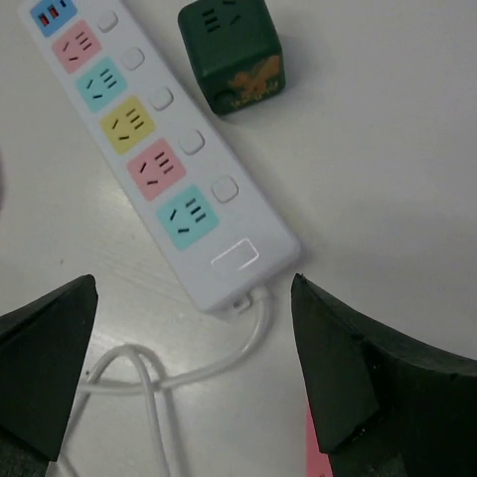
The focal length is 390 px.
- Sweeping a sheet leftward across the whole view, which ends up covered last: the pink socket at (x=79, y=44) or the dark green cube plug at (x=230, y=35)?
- The pink socket.
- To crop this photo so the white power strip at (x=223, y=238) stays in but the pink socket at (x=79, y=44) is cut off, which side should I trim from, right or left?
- Left.
